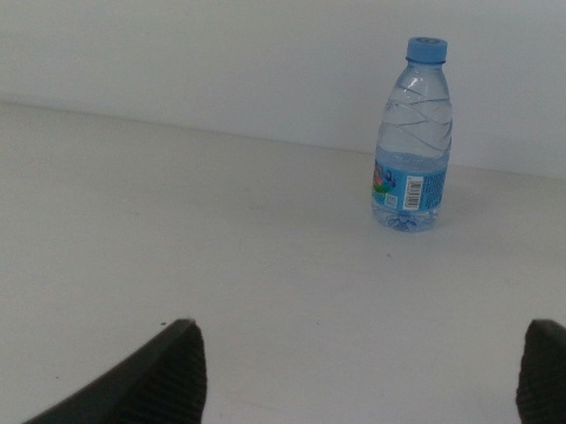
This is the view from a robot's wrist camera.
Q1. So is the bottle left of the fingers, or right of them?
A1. Right, that's it.

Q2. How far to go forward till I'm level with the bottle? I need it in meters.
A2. 0.346 meters along the approach axis.

